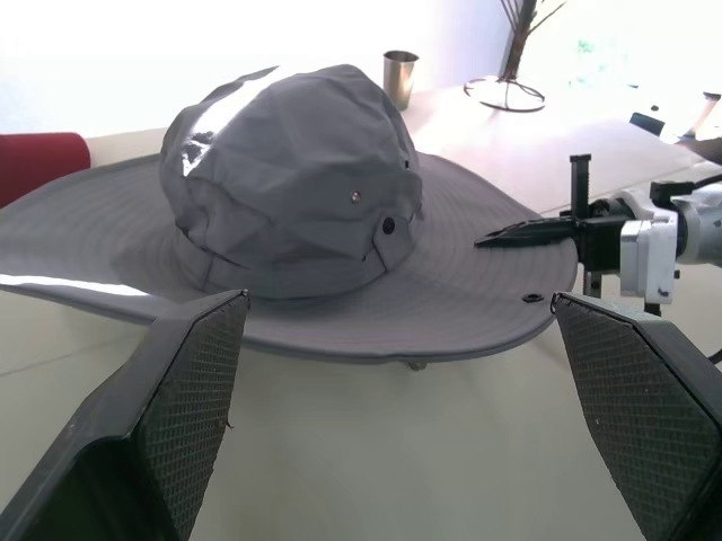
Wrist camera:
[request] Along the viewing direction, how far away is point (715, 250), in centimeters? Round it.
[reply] 28 cm
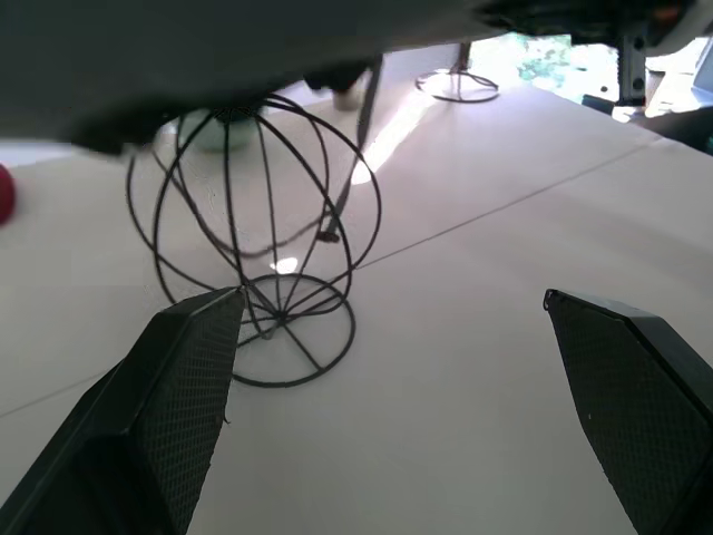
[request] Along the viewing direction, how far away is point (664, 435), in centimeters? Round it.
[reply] 7 cm
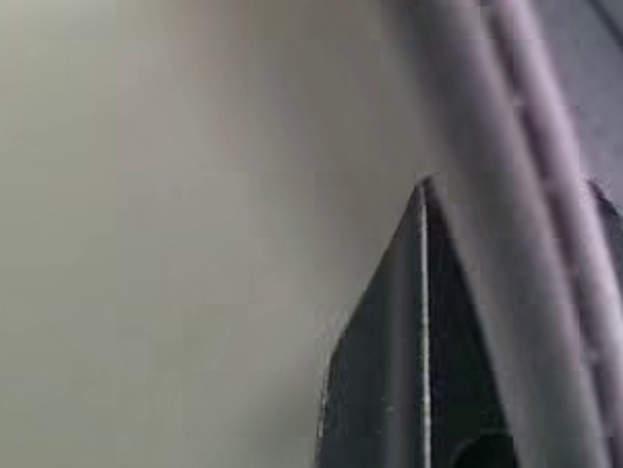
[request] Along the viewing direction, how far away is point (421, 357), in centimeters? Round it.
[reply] 7 cm
